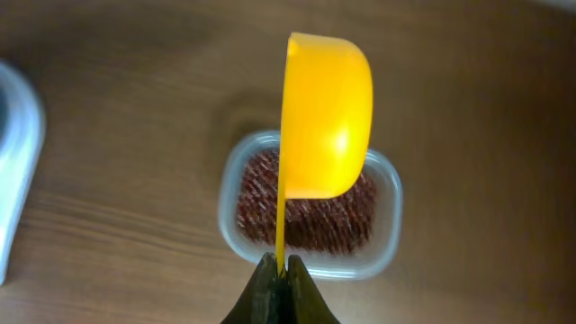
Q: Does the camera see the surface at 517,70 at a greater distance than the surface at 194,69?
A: Yes
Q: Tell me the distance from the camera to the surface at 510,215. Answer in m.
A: 0.362 m
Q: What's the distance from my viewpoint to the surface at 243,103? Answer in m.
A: 0.339 m
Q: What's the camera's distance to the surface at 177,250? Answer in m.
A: 0.308 m
